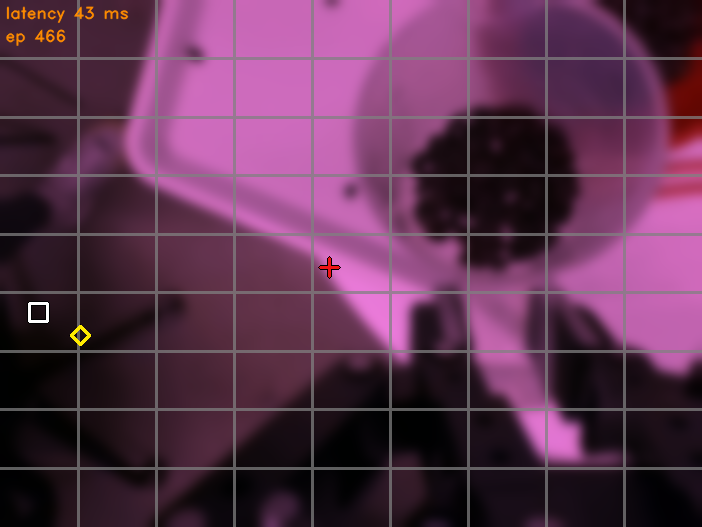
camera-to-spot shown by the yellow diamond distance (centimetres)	141.4
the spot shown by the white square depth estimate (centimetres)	141.6
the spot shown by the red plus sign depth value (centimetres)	44.1
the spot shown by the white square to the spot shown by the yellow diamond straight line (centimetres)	11.0
